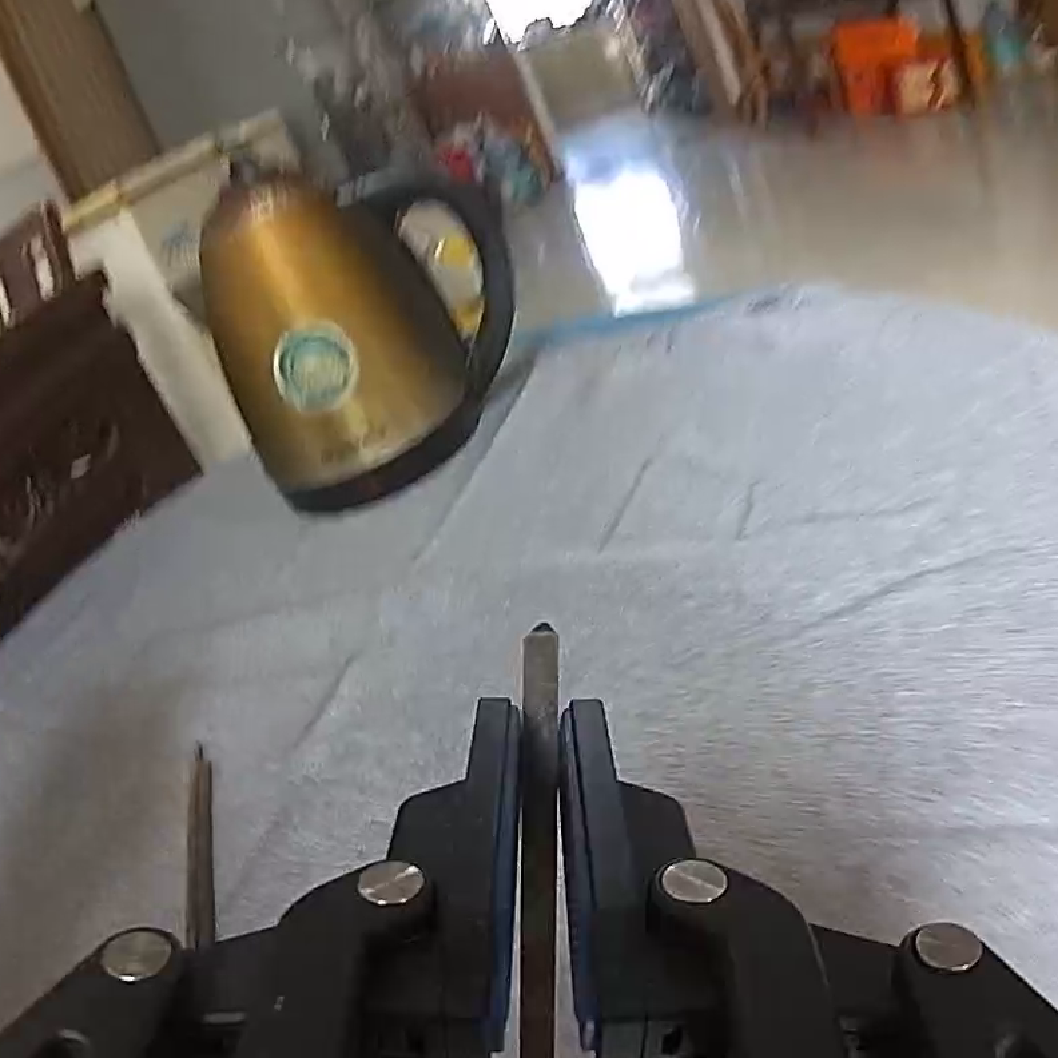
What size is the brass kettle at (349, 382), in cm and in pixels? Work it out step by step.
Real size ≈ 21.3 cm
Edges: (340, 509), (364, 180)
Size in pixels = sqrt((364 - 340)^2 + (509 - 180)^2) = 330 px
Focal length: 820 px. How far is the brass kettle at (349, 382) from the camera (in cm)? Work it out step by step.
Depth = focal length * real size / size in pixels = 820 * 21.3 / 330 = 52.9 cm
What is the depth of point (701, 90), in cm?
412.8
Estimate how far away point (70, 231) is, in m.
1.431
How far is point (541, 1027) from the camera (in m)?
0.103
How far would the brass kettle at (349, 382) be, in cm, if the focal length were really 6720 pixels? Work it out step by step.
Depth = focal length * real size / size in pixels = 6720 * 21.3 / 330 = 433.7 cm
